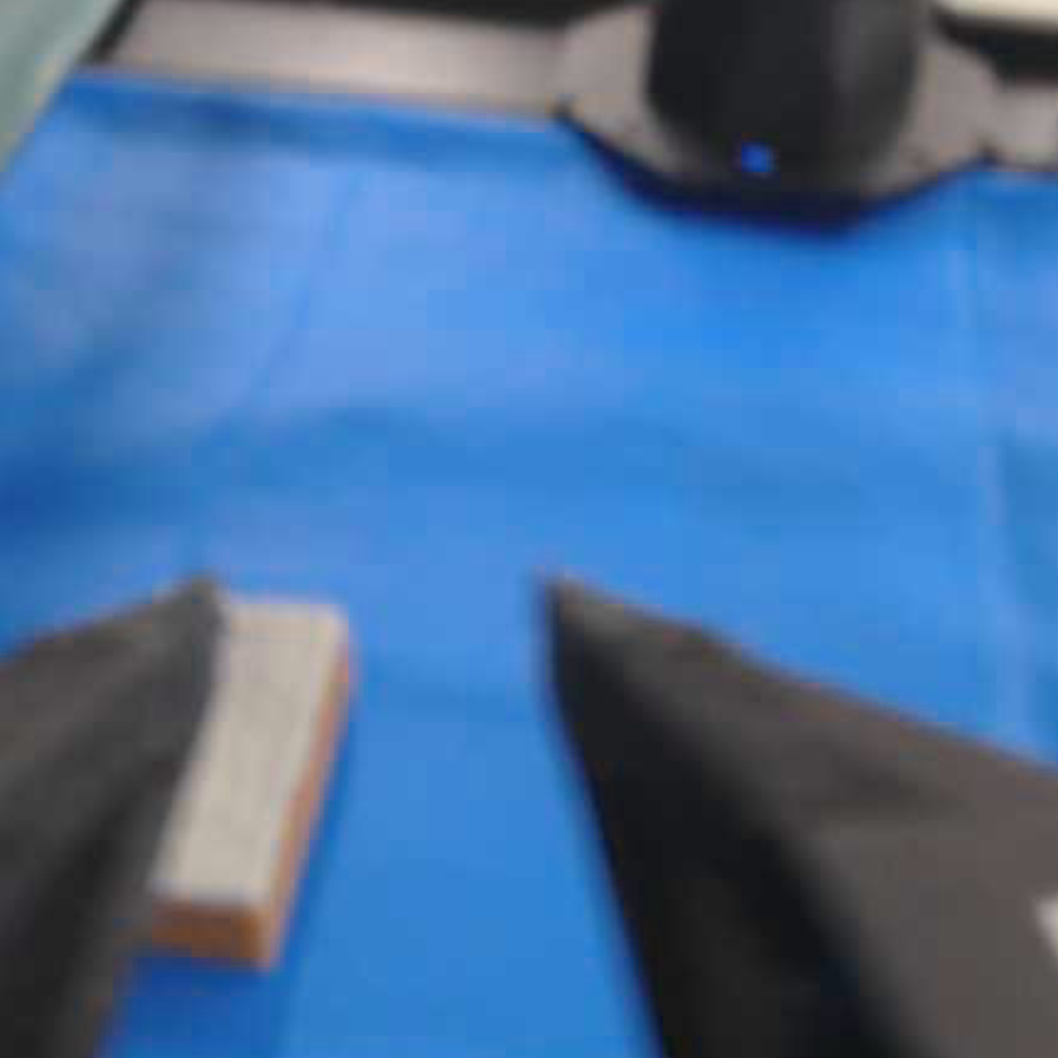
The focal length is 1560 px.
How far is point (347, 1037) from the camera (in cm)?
40.9
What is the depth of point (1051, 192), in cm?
72.4
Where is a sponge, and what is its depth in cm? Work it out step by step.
Position in the image: (254, 772)
Opposite edges: (205, 963), (297, 601)
Span in pixels = sqrt((297 - 205)^2 + (963 - 601)^2) = 374 px
Real span: about 11.3 cm
Depth = focal length * real span / span in pixels = 1560 * 11.3 / 374 = 47.1 cm
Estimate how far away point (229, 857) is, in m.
0.411
